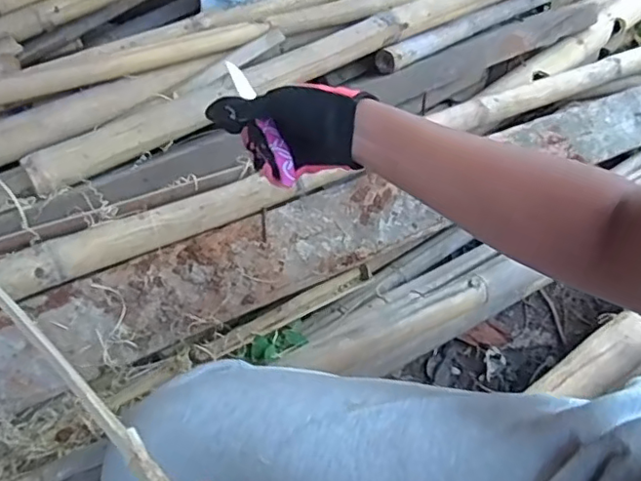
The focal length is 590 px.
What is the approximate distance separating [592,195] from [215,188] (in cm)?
51.8

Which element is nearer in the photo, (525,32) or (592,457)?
(592,457)

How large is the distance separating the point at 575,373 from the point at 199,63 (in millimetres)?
730

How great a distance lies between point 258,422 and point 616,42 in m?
1.410

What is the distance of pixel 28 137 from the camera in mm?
775

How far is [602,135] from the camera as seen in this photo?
3.753ft

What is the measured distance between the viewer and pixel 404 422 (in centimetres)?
44.5

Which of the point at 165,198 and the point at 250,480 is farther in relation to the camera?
the point at 165,198

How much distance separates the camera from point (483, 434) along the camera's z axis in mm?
442

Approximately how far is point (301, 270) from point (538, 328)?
20.53 inches

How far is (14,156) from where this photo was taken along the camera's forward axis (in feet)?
2.506

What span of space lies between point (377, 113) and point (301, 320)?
0.456 m

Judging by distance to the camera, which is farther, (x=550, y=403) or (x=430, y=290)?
(x=430, y=290)

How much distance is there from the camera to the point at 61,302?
72.3cm

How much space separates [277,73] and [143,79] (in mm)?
199

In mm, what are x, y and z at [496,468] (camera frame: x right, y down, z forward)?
(122, 157, 425)

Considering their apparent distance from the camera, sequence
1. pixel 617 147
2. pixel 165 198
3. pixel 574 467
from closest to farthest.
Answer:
pixel 574 467
pixel 165 198
pixel 617 147

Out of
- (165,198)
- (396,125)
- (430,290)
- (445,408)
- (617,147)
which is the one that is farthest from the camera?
(617,147)

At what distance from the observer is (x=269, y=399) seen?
1.567 feet

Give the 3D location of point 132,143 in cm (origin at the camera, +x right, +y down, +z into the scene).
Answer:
(-26.0, -13.4, 80.2)

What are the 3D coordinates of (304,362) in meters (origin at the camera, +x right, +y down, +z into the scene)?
(-0.019, 0.147, 0.732)

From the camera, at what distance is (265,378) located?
51.6 centimetres

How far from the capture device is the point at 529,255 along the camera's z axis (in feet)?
1.615
